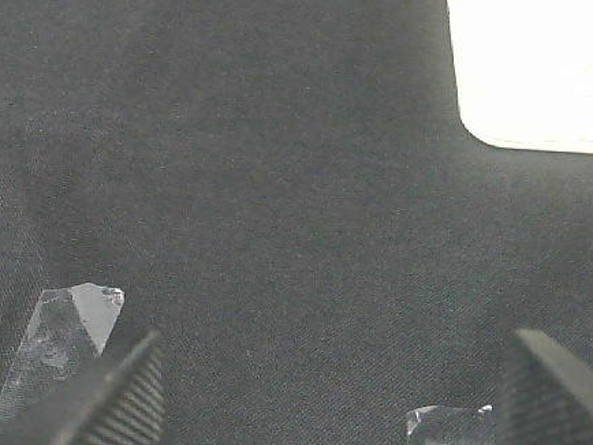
Query: Now determine: the point at (442, 118) or the point at (545, 276), which is farther from the camera?
Result: The point at (442, 118) is further away.
Query: Please report the distance between the lens and the counter located at (306, 105).
Result: 50.6cm or so.
Query: From the camera, how far is the point at (578, 324)?
Result: It's roughly 39.3cm from the lens.
Query: camera to the point at (586, 68) distance pls
Result: About 40.9cm.
Query: Quick one: the point at (394, 317) nearer the lens than the point at (472, 145)?
Result: Yes.
Query: Where along the depth axis is the point at (276, 276), counting from the camera?
Result: I'd say 41.4cm.
Query: Using depth, how far is the counter located at (306, 105) from the point at (586, 68)?
Result: They're about 19.5cm apart.
